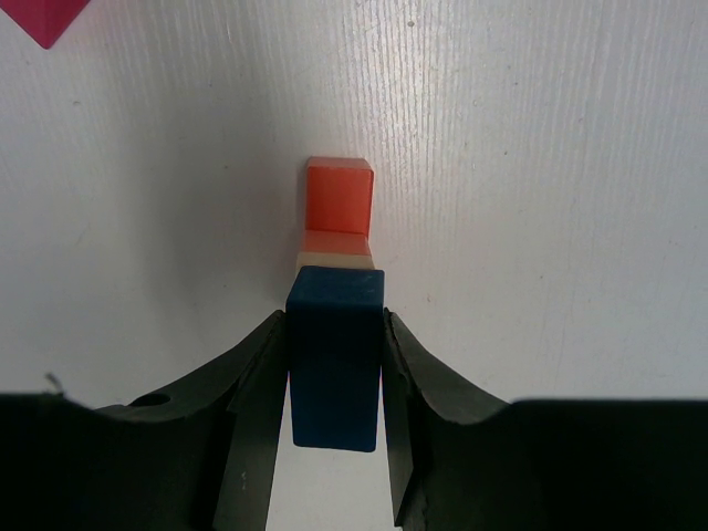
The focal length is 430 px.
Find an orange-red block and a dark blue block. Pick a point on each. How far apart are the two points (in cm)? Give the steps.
Orange-red block: at (340, 183), depth: about 19.4 cm
Dark blue block: at (335, 304), depth: about 13.4 cm
Gap across the image: about 5.0 cm
Depth gap = 19.4 - 13.4 = 6.0 cm
Straight-line distance = sqrt(gap across the image^2 + depth gap^2) = sqrt(5.0^2 + 6.0^2) = 7.8 cm
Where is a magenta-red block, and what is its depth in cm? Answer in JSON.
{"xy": [45, 19], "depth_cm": 18.3}
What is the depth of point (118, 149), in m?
0.208
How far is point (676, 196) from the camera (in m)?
0.240
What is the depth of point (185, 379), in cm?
8.7
